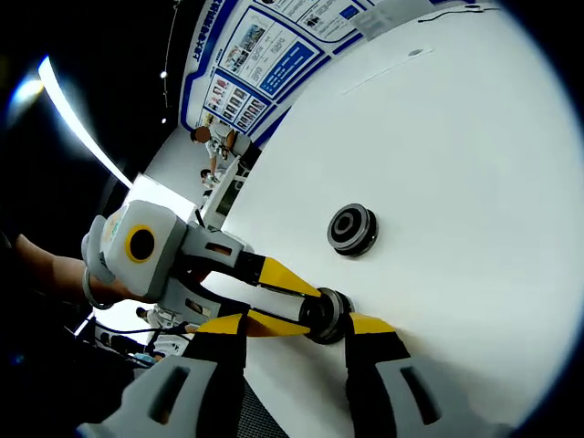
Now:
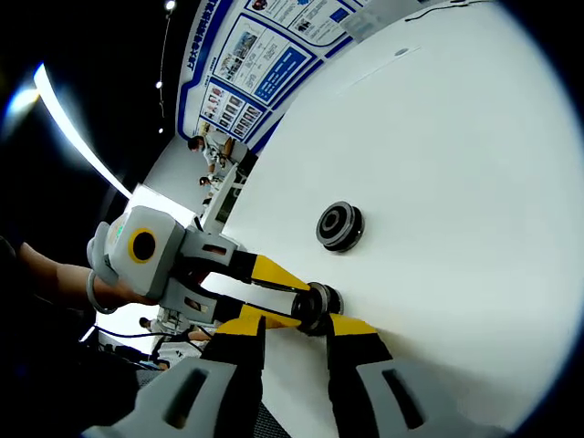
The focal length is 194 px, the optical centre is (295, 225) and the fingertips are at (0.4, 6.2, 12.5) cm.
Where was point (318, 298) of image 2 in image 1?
[328, 305]
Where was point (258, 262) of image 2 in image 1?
[266, 265]
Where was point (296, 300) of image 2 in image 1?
[304, 306]
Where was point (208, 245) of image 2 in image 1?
[211, 244]
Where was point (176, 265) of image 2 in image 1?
[176, 263]
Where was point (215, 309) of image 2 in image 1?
[219, 313]
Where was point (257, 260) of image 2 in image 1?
[266, 263]
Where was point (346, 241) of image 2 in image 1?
[360, 246]
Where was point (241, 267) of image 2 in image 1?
[247, 270]
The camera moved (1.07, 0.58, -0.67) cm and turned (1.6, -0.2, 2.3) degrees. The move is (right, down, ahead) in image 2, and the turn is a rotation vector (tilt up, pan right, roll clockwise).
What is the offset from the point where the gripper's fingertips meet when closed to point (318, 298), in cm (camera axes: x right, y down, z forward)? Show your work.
In image 1: (328, 305)
Lens distortion: too large to triangulate
Estimated depth: about 13.3 cm
Right of the camera: about 1.6 cm
Down from the camera: about 5.3 cm
From the fingertips = (right, down, depth) - fingertips = (1.6, 5.3, 13.3) - (0.4, 6.2, 12.5) = (1.2, -0.9, 0.8) cm
Would closing now pinch that exact spot? maybe
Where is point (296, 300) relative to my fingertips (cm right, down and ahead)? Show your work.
In image 1: (304, 306)
Lens distortion: too large to triangulate
Estimated depth: about 14.8 cm
Right of the camera: about 0.0 cm
Down from the camera: about 6.0 cm
From the fingertips = (right, down, depth) - fingertips = (0.0, 6.0, 14.8) - (0.4, 6.2, 12.5) = (-0.4, -0.2, 2.3) cm
Would closing now pinch that exact spot? no
